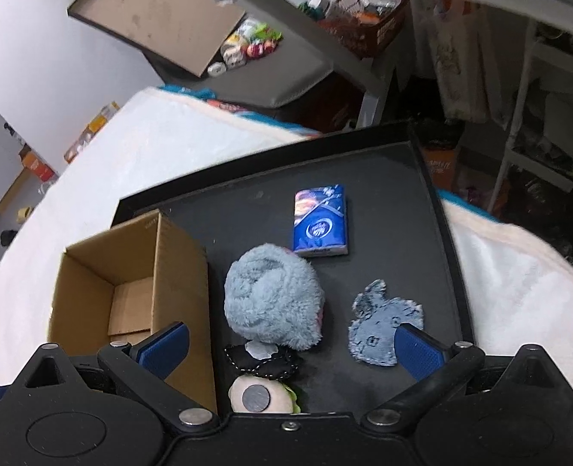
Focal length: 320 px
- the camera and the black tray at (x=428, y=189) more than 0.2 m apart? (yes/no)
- Yes
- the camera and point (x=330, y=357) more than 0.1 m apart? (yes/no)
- Yes
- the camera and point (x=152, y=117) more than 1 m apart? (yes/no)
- No
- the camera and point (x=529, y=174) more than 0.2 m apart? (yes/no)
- Yes
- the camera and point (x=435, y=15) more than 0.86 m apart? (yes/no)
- No
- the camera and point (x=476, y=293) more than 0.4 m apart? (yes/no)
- No
